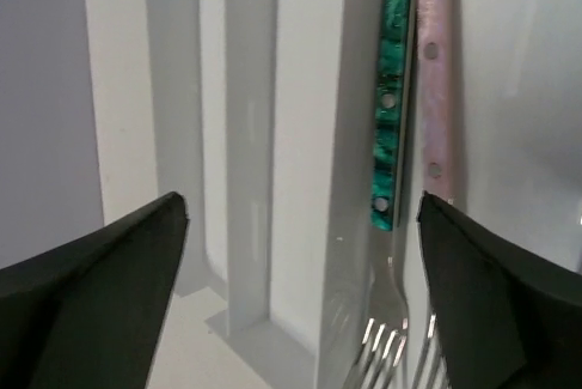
Is the green fork at (392, 87) on the left or right of the gripper as seen in the photo?
[A] right
[B] left
[A] right
The green fork at (392, 87) — how far ahead of the fingertips along the approach axis?
[A] 14 cm
[B] 6 cm
[C] 30 cm
[D] 3 cm
[B] 6 cm
Tell me the sideways offset of the pink fork at (433, 40) relative to the end effector.
[A] right 5 cm
[B] left 5 cm
[A] right 5 cm
How far is the pink fork at (433, 40) in front of your fingers, counting only the direction they point?
[A] 3 cm
[B] 4 cm
[C] 6 cm
[D] 10 cm
[C] 6 cm
